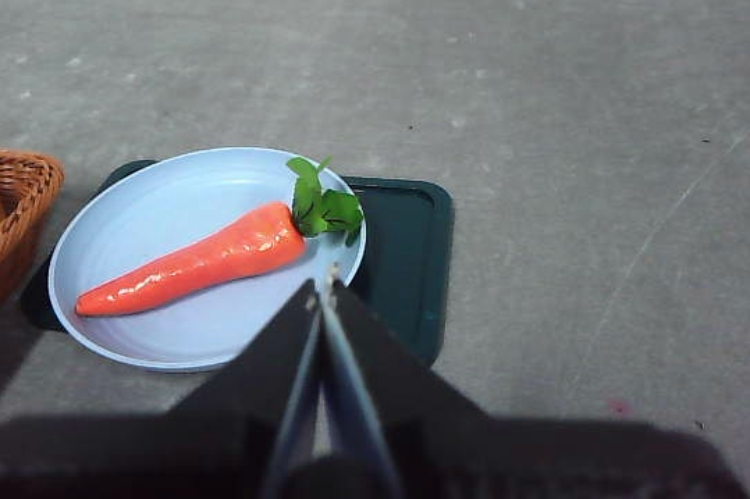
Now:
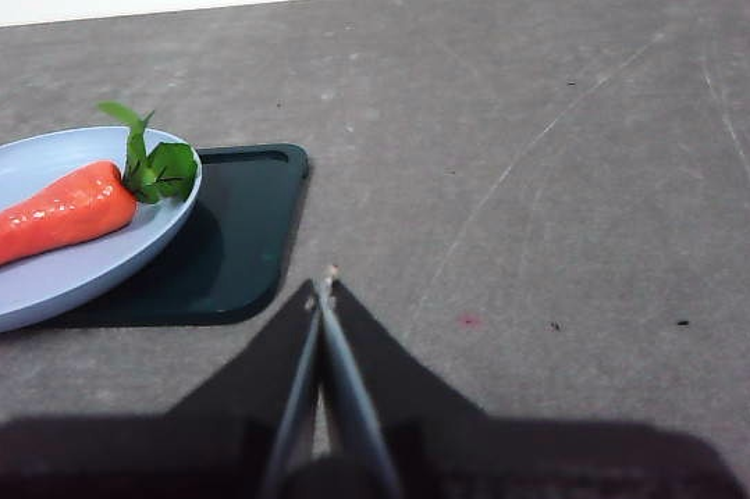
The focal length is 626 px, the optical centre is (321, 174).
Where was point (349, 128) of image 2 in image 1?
[485, 166]
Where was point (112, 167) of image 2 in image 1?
[286, 210]
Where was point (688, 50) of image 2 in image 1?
out of view
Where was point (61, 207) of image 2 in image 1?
[245, 248]
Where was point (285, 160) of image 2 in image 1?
[431, 203]
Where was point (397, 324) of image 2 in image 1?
[554, 403]
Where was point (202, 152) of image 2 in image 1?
[349, 183]
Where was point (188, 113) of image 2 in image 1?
[323, 125]
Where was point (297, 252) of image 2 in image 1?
[451, 308]
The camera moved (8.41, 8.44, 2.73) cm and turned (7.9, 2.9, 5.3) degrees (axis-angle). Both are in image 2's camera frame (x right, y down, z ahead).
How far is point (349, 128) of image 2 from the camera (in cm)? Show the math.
In image 1: (485, 166)
Lens distortion: small
With the camera's turn undone = (485, 166) rotated by (-7.9, -2.9, -5.3) degrees = (455, 239)
Shift in y = 239 - 128 = 111 px
Pixels from centre = 239 - 174 = 65 px
Depth = (focal length * move down - pixels from centre * move ahead) / shift = (626 * 8.44 - 65 * 2.73) / 111 = (5283.44 - 177.45) / 111 = 5105.99 / 111 = 46.0 cm
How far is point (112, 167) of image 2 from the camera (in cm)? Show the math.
In image 1: (286, 210)
Lens distortion: small
With the camera's turn undone = (286, 210) rotated by (-7.9, -2.9, -5.3) degrees = (261, 303)
Shift in x = 261 - 112 = 149 px
Pixels from centre = 261 - 321 = -60 px
Depth = (focal length * move right - pixels from centre * move ahead) / shift = (626 * 8.41 - (-60) * 2.73) / 149 = (5264.66 - (-163.8)) / 149 = 5428.46 / 149 = 36.4 cm
